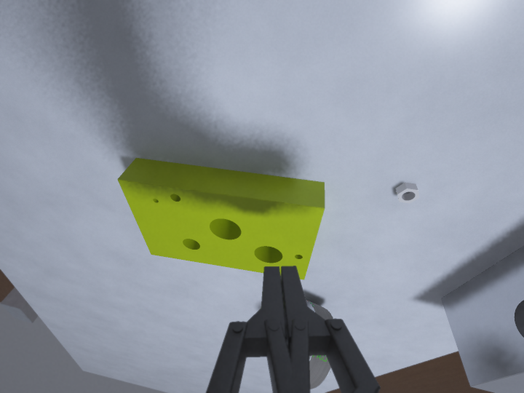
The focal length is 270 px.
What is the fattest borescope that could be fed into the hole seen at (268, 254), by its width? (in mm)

24 millimetres

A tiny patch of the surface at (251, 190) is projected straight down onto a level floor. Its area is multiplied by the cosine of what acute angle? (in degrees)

90°

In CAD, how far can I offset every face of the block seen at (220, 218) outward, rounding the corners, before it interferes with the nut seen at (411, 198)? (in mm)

49 millimetres

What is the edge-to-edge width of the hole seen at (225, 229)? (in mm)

26 millimetres

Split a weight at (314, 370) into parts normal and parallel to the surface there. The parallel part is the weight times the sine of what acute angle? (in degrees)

38°

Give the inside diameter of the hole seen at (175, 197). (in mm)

8 millimetres

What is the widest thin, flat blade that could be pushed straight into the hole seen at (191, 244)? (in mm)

16 millimetres

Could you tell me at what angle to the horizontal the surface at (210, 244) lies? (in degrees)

0°

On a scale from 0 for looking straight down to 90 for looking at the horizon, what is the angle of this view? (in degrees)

44°

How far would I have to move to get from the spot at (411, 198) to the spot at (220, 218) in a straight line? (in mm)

148 millimetres

